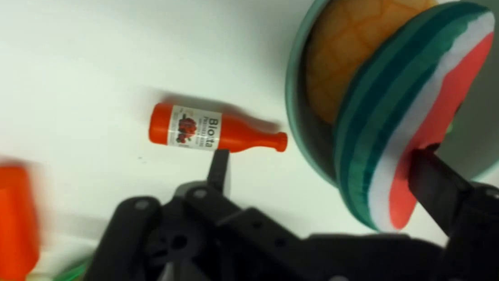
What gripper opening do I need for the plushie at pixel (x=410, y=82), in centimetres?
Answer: It measures about 5.0 cm.
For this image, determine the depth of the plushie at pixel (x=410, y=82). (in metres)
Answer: It's 0.142 m away.
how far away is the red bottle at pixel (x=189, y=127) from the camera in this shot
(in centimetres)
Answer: It's roughly 25.0 cm from the lens.
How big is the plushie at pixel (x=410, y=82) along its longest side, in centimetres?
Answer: 11.0 cm, roughly.
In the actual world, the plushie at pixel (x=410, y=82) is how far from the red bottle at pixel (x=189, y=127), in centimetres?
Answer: The distance is about 16.0 cm.
